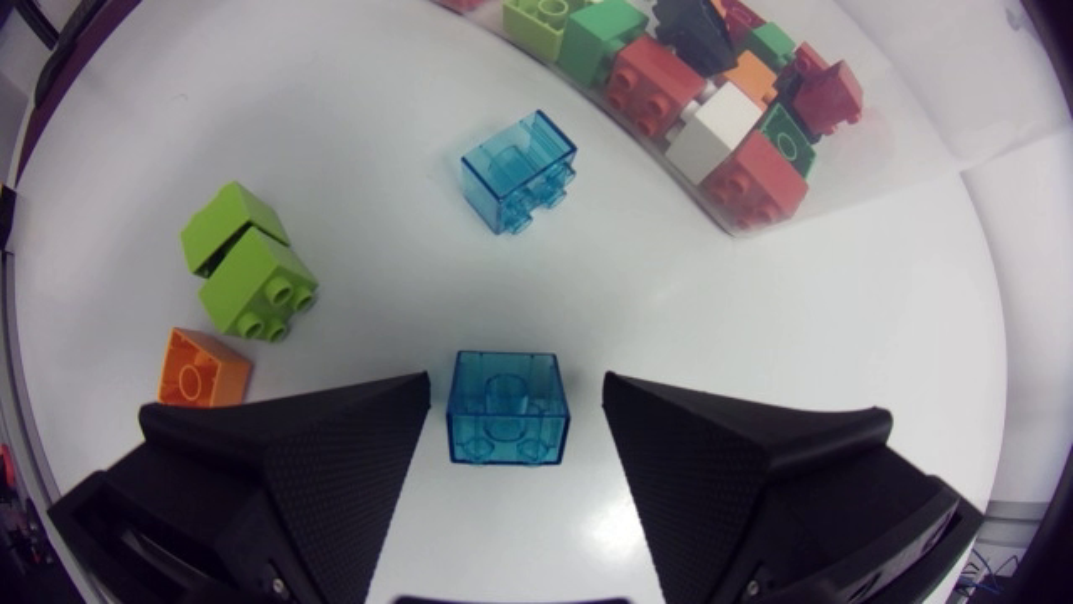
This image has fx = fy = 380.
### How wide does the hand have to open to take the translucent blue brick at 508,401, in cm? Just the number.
3.3

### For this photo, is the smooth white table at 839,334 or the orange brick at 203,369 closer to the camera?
orange brick

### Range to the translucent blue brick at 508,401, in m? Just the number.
0.102

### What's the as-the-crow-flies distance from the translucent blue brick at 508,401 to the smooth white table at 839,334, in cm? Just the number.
16.7

